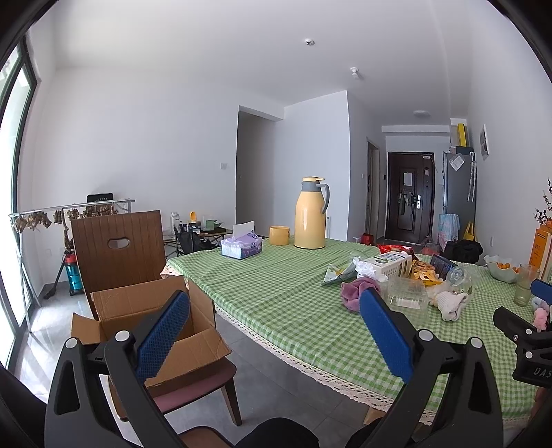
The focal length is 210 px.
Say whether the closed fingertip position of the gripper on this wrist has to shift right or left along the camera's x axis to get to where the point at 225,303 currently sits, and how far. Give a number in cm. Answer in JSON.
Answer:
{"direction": "left", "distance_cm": 10.7}

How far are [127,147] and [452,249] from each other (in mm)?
3768

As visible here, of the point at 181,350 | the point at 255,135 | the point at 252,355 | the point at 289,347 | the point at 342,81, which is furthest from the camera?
the point at 255,135

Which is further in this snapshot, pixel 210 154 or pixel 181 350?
pixel 210 154

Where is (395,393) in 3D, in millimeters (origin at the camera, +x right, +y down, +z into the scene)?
(162, 216, 185)

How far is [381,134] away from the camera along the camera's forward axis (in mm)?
4156

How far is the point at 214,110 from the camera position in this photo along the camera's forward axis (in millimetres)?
2721

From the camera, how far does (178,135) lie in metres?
2.415

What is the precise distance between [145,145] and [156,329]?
9.092ft

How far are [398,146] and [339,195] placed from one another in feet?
8.956

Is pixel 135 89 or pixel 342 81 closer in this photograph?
pixel 135 89

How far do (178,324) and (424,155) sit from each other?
5.464m

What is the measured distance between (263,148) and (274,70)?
1873 mm

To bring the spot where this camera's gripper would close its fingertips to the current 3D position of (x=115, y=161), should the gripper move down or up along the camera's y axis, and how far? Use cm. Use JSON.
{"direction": "up", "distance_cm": 85.0}

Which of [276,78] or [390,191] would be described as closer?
[276,78]

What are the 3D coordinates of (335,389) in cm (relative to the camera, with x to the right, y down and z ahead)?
(9.6, 24.2, 25.0)

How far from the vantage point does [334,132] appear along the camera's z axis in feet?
10.004

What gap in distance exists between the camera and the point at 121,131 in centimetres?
184.3

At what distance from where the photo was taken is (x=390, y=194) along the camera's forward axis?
4586mm

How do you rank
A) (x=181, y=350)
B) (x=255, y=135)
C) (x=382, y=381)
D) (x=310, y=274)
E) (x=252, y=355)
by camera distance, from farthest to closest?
(x=255, y=135) → (x=252, y=355) → (x=310, y=274) → (x=181, y=350) → (x=382, y=381)

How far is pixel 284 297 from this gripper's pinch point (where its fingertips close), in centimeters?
36.6

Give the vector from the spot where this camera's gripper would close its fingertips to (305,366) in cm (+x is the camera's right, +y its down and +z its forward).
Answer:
(5.2, 18.2, 15.7)

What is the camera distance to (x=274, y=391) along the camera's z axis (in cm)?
90.5

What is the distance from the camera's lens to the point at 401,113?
3.181 metres

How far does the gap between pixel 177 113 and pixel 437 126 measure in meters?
4.982

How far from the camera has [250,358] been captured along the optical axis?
3.852 ft

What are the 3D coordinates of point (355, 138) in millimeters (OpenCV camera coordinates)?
(1338, -1520, 3054)
